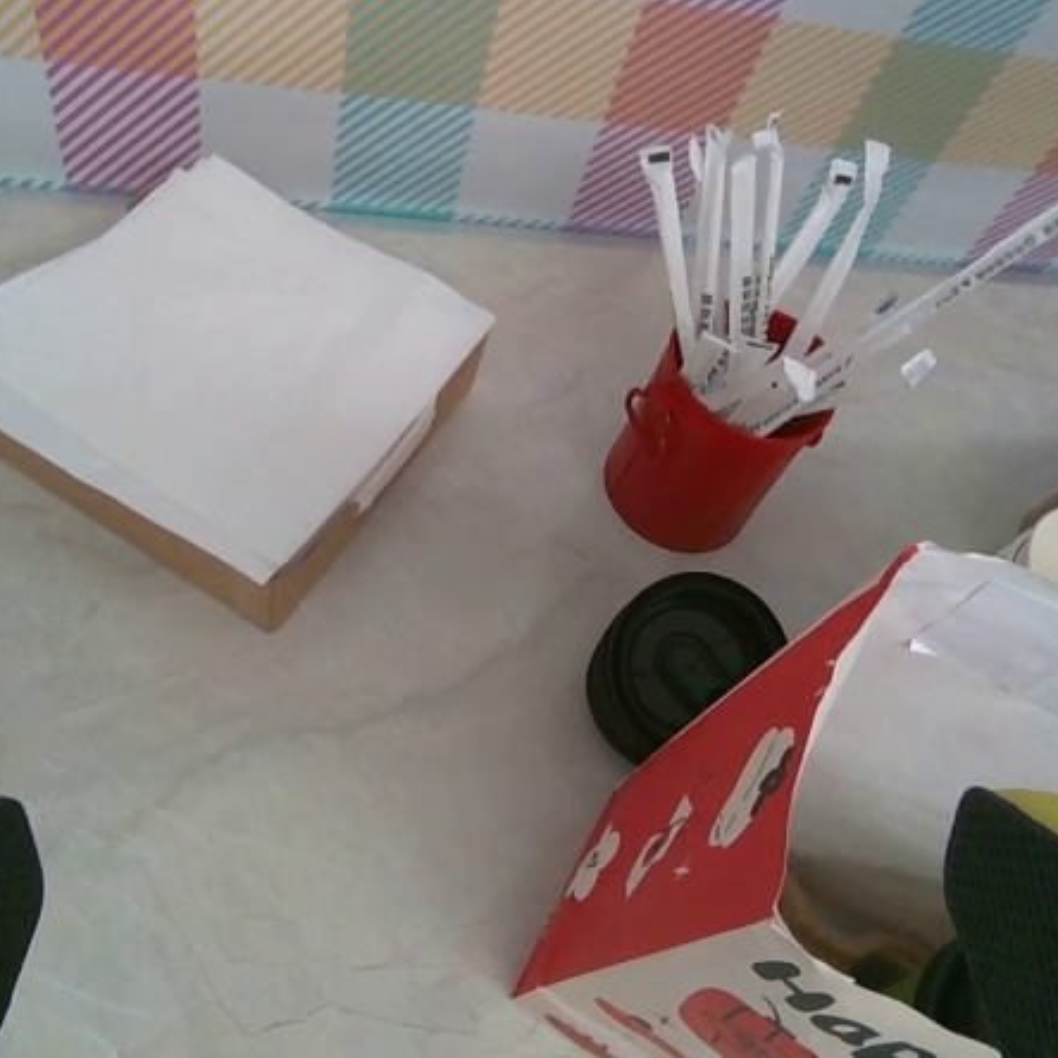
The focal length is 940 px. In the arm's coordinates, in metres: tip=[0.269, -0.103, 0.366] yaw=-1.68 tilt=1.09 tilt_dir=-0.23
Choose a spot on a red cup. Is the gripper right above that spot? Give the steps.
Red cup: at (694, 470)
Where the gripper would land: below the picture
Gap right in the picture ≈ 0.173 m
Gap up in the picture ≈ 0.265 m
Picture right, in the arm's axes = (cos(yaw), sin(yaw)) = (cos(-1.68), sin(-1.68)) = (-0.109, -0.994)
Picture up, in the arm's axes = (-sin(yaw), cos(yaw)) = (0.994, -0.109)
Move = gap right * picture right + gap up * picture up = 0.173 * (-0.109, -0.994) + 0.265 * (0.994, -0.109) = (0.245, -0.201) m
Goal = tip + move = (0.269, -0.103) + (0.245, -0.201) = (0.514, -0.304) m
Distance to move = sqrt(0.245^2 + (-0.201)^2) = 0.317 m
Lined up (within 0.02 m)? 0.317 >= 0.02, so no
